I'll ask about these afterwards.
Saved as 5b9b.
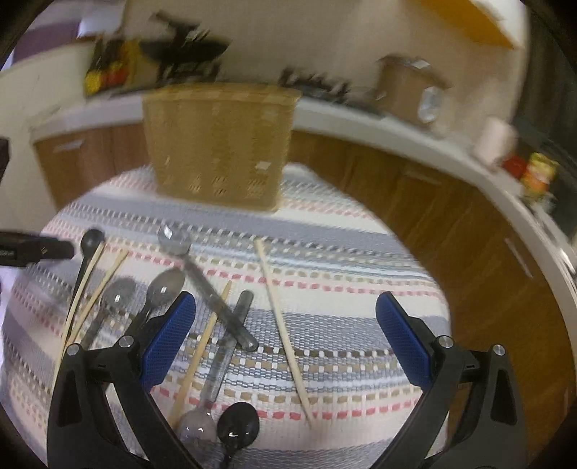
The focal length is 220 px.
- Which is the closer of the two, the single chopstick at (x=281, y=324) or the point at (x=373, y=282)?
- the single chopstick at (x=281, y=324)
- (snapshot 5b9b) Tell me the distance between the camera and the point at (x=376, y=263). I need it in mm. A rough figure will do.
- ~297 mm
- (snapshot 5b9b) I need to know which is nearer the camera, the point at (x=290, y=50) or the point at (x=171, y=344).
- the point at (x=171, y=344)
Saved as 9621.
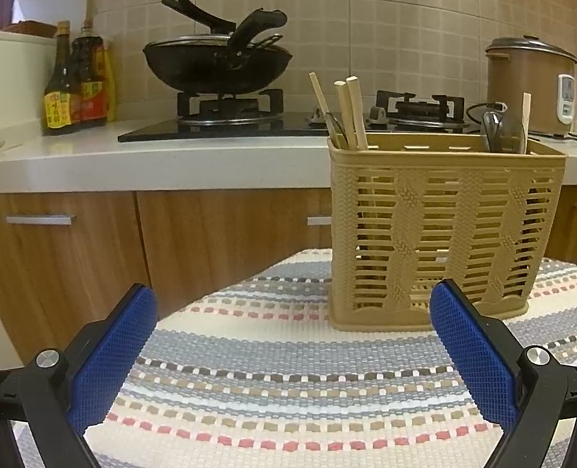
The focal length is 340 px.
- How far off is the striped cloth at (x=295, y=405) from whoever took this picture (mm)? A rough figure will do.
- ~201 mm
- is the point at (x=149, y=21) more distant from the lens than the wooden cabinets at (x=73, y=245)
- yes
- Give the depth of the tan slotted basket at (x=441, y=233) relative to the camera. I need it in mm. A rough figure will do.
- ~218 mm
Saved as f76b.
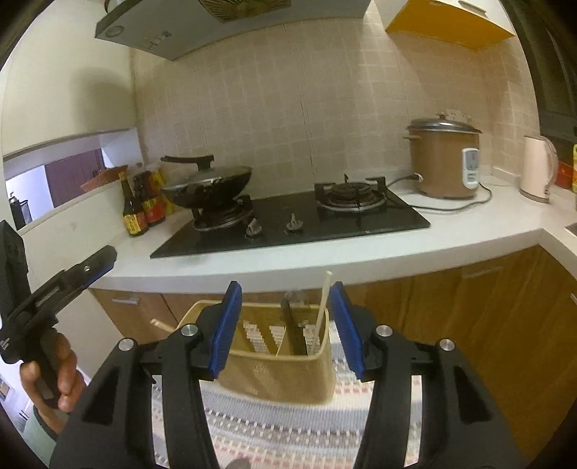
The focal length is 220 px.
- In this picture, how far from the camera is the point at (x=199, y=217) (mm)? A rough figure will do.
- ~729 mm
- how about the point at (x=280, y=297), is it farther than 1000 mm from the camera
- no
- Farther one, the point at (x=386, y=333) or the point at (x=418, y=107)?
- the point at (x=418, y=107)
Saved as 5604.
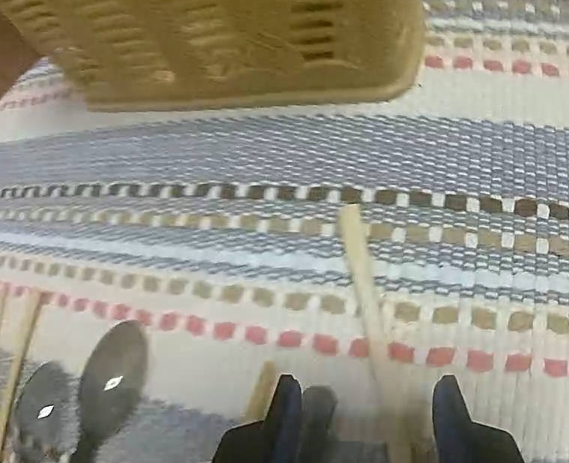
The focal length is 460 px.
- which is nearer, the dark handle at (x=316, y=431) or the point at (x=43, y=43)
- the dark handle at (x=316, y=431)
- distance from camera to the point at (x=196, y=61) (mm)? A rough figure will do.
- ~182 mm
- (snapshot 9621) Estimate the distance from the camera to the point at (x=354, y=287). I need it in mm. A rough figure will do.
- ~250 mm
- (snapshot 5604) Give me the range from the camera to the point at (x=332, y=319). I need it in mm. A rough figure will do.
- ~155 mm
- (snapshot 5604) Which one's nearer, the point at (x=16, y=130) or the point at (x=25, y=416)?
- the point at (x=25, y=416)
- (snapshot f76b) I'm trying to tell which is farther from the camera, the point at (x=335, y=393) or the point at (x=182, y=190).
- the point at (x=182, y=190)
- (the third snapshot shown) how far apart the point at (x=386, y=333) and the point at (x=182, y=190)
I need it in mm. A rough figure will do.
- ~586 mm
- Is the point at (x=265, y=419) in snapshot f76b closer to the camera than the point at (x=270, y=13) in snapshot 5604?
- no
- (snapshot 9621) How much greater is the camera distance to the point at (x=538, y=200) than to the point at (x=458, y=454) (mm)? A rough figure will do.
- ~53 mm
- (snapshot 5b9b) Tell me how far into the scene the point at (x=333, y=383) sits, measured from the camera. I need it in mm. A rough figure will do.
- ~185 mm
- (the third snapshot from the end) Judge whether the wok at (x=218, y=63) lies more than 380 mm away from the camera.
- yes
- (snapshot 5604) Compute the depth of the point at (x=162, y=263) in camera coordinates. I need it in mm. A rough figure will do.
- ~186 mm
